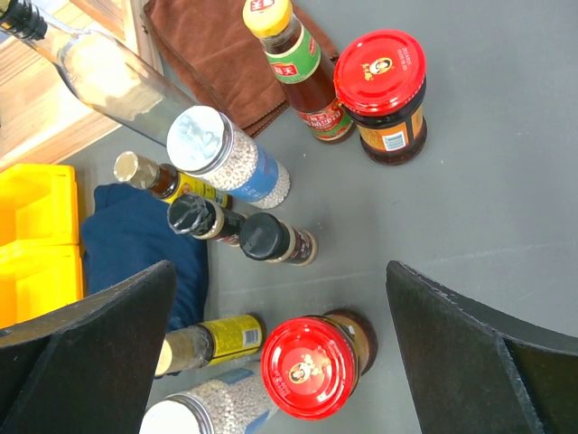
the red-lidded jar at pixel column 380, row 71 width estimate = 6.2 centimeters
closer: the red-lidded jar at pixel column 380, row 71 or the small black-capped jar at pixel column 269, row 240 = the red-lidded jar
